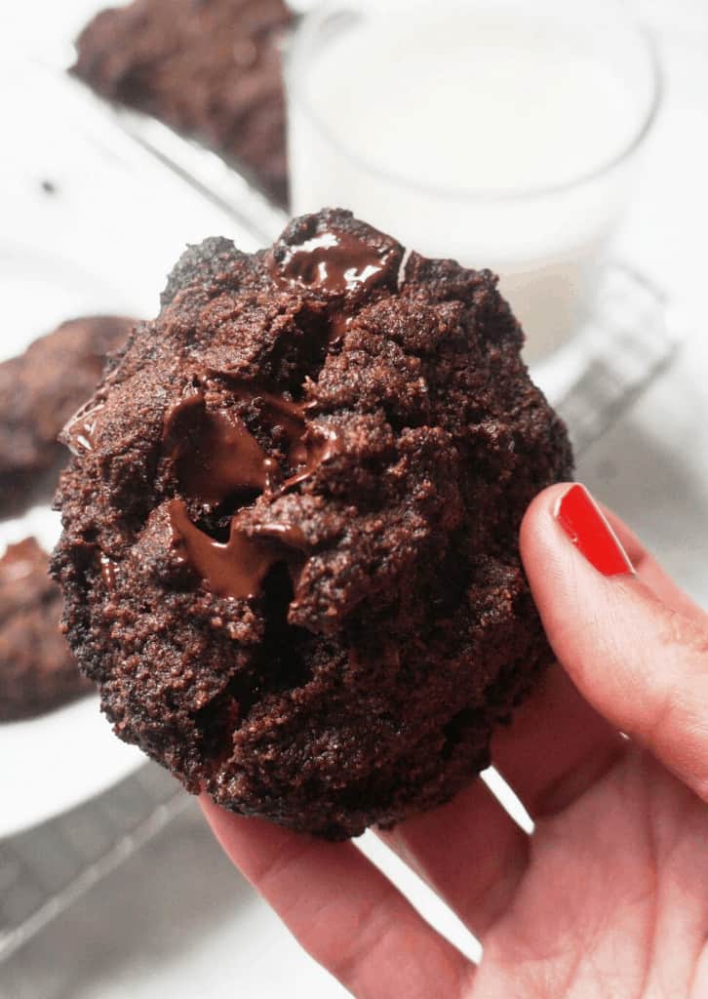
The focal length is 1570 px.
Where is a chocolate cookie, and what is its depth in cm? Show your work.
Position in the image: (314, 526)
Opposite edges: (289, 825), (334, 211)
Apparent size = sqrt((334 - 289)^2 + (825 - 211)^2) = 616 px
Actual size: about 9.0 cm
Depth = focal length * actual size / apparent size = 1570 * 9.0 / 616 = 22.9 cm
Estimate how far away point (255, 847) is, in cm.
26.9
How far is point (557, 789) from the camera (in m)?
0.29
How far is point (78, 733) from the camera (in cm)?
30.1
